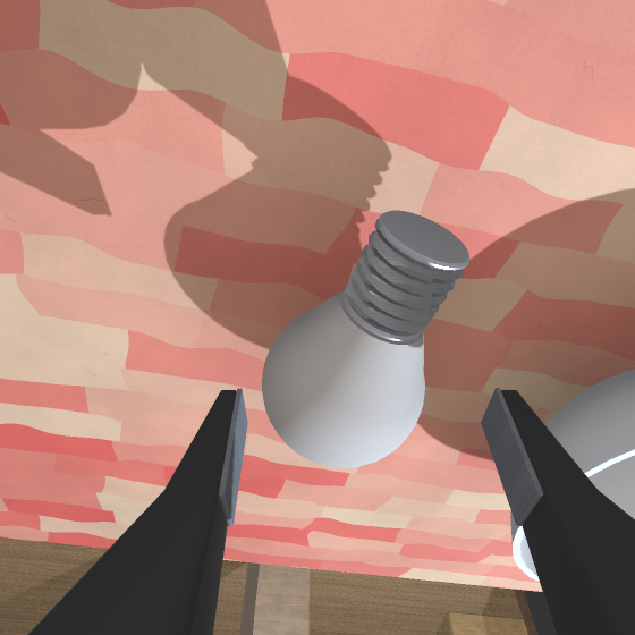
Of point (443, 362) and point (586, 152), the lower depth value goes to point (586, 152).
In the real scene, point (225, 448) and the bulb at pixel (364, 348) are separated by 4.3 cm, point to point.
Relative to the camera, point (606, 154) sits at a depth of 12.1 cm.
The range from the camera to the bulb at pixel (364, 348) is 11.3 cm.
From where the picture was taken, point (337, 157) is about 12.2 cm away.
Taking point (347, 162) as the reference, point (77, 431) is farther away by 8.0 cm.
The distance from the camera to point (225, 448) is 9.5 cm.
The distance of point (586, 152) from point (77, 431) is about 22.9 cm.
